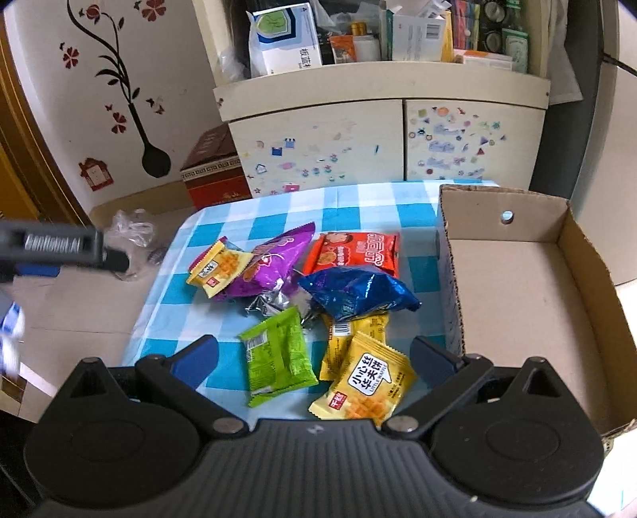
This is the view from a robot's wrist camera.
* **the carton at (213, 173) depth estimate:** 64.1cm
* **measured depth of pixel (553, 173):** 42.0cm
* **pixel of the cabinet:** (382, 139)
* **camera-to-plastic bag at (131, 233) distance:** 73.3cm
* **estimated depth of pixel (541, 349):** 22.1cm
